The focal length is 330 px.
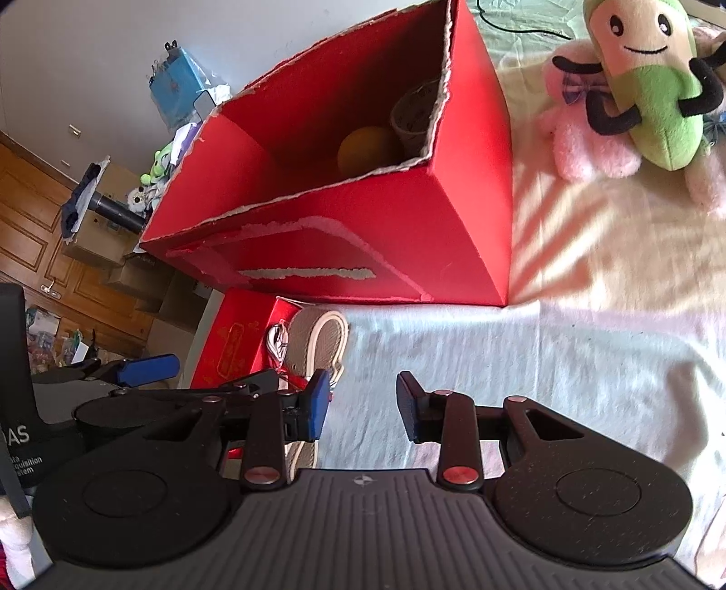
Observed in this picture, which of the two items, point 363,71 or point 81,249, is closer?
point 363,71

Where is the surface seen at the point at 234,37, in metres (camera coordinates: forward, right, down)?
(0.626, -0.328, -0.644)

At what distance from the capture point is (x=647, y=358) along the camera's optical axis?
13.8 cm

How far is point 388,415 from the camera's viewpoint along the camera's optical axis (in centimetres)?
21.4

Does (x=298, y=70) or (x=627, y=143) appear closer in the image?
(x=627, y=143)

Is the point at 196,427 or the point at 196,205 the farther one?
the point at 196,205

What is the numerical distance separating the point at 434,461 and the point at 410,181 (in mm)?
160

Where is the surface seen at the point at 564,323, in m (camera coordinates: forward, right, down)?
(0.175, 0.118, 0.018)

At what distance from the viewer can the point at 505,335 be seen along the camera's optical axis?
0.194 m

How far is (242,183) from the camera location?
0.367 meters

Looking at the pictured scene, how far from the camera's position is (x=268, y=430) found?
0.232ft

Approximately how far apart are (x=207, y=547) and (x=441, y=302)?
0.194 meters

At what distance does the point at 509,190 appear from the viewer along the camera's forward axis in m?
0.219

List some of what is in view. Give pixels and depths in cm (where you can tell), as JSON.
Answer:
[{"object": "pale bedsheet", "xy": [544, 363], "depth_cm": 17.3}, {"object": "metal clasp", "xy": [277, 342], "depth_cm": 23.7}, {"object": "green plush toy", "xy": [649, 91]}, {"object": "pink plush", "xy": [585, 145], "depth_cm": 17.5}]

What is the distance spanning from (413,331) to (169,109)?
103.7 cm

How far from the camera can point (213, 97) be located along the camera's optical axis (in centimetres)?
67.3

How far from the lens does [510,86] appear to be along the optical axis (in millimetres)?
270

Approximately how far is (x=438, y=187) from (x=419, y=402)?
0.071m
